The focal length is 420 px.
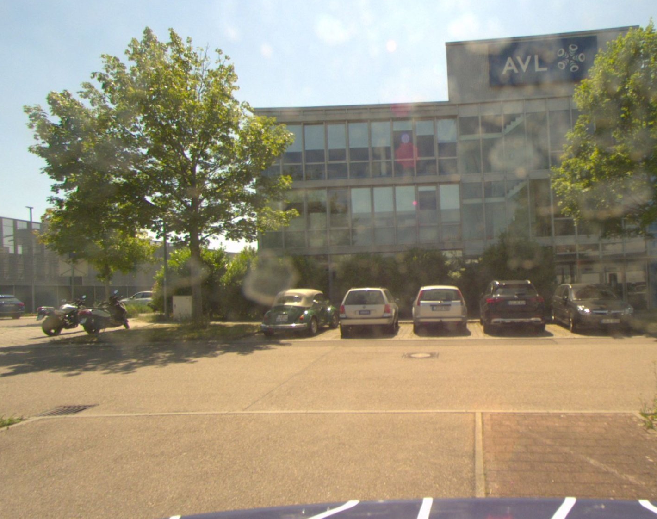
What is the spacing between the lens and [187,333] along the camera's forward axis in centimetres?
1534

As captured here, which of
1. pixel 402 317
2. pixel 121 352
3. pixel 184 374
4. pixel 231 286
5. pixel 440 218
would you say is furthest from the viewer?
pixel 440 218

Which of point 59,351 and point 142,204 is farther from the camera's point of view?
point 142,204

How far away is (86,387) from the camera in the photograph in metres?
8.53

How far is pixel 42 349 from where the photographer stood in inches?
549

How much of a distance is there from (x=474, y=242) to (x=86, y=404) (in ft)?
60.8

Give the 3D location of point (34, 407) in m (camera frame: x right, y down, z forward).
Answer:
(-4.16, 2.21, 7.29)

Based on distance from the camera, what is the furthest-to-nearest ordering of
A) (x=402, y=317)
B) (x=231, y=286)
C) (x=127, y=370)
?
(x=231, y=286) → (x=402, y=317) → (x=127, y=370)

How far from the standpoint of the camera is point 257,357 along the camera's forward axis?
35.2ft

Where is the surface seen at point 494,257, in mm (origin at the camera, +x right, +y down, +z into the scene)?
(7309, -128, 17444)

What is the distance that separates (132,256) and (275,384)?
1889 cm

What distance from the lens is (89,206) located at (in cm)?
1354

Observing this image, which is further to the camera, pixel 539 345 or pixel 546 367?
pixel 539 345

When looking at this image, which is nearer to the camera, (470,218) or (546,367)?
(546,367)

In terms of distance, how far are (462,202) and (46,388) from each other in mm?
18622

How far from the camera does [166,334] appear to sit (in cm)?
1521

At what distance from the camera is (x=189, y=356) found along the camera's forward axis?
11430 millimetres

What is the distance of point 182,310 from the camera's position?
1980cm

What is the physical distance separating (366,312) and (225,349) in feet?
12.9

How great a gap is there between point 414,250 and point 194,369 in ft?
38.3

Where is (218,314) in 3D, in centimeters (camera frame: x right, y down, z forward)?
(-498, 269, 2203)

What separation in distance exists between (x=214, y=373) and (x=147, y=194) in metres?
9.67

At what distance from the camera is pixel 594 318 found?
34.1ft
